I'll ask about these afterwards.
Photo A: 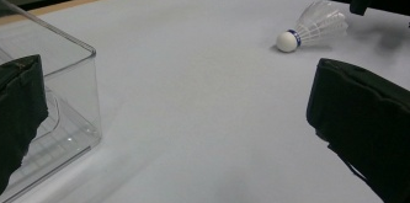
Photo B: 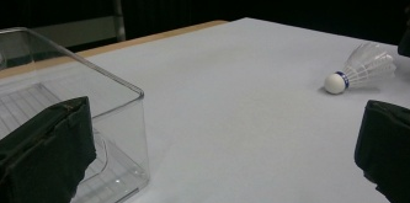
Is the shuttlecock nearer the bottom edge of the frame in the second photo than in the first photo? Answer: yes
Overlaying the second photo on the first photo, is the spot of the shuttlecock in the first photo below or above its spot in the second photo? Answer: above
